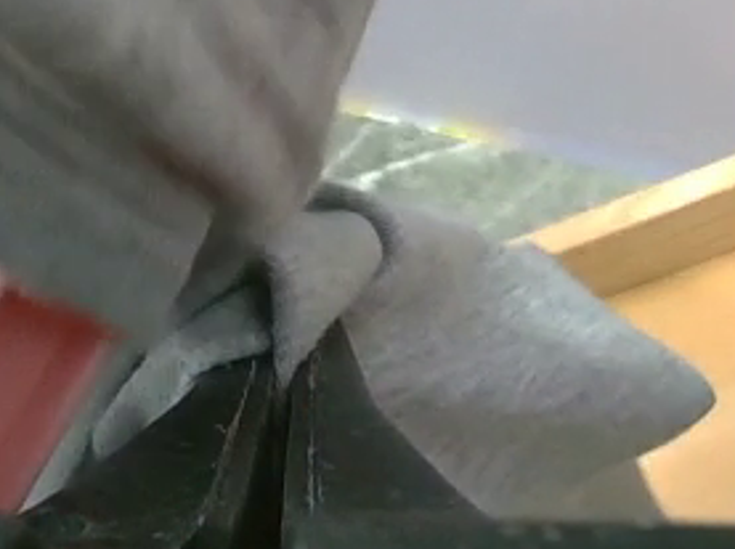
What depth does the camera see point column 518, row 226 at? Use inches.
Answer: Close to 21.2 in.
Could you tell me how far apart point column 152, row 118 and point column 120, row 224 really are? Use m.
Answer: About 0.010 m.
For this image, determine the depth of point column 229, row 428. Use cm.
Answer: Point column 229, row 428 sits about 9.8 cm away.
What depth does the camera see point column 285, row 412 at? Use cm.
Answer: Approximately 10.5 cm.
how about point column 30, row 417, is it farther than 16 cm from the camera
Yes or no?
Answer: no
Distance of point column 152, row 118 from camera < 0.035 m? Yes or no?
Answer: no
